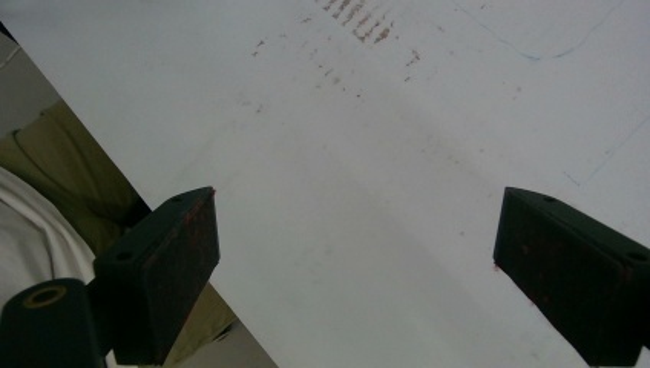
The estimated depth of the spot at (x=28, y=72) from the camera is seventy-seven centimetres.
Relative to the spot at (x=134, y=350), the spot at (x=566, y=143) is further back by sixteen centimetres.
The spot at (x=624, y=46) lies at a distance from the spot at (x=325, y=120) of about twenty-one centimetres.
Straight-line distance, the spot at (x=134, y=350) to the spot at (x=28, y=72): one hundred one centimetres.
